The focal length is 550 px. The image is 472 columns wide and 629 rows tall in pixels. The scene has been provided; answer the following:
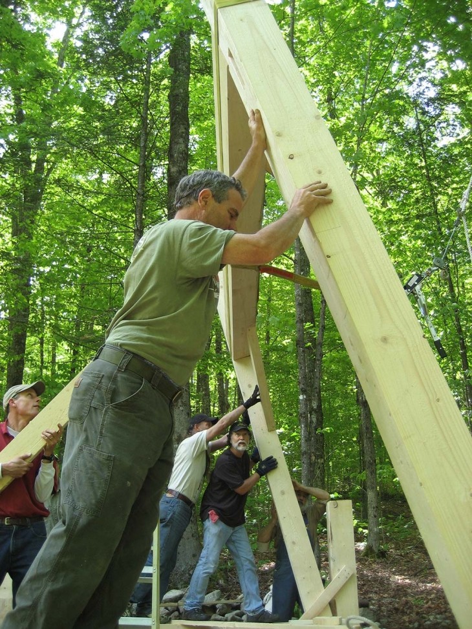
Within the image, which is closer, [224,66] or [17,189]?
[224,66]

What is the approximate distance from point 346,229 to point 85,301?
832 centimetres

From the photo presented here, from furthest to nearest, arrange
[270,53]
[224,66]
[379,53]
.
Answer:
[379,53] > [224,66] > [270,53]

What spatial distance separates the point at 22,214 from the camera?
31.5 feet

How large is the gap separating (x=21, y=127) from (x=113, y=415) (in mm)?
7955

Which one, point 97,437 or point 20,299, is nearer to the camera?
point 97,437

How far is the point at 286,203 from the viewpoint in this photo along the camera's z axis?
1995 millimetres

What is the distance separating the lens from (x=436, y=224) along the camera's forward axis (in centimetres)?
859

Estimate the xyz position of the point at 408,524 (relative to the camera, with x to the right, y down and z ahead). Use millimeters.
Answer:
(3532, 4307, 11250)

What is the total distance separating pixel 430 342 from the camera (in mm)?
9094

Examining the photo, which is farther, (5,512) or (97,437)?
(5,512)

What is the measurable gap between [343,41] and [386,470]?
7.05 metres

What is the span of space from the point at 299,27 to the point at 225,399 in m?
8.38

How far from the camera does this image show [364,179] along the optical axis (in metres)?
8.98

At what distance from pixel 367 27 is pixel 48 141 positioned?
5.17 m

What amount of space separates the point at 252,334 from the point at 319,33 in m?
7.06

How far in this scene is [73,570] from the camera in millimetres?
1646

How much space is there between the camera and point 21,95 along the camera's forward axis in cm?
896

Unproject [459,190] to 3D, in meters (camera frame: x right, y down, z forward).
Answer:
(3.51, -1.95, 8.62)

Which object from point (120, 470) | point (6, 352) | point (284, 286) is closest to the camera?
point (120, 470)

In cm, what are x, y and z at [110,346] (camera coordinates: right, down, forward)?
(-43, 11, 190)

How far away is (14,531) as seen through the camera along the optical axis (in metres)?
3.33

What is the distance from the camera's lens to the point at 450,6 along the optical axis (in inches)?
197
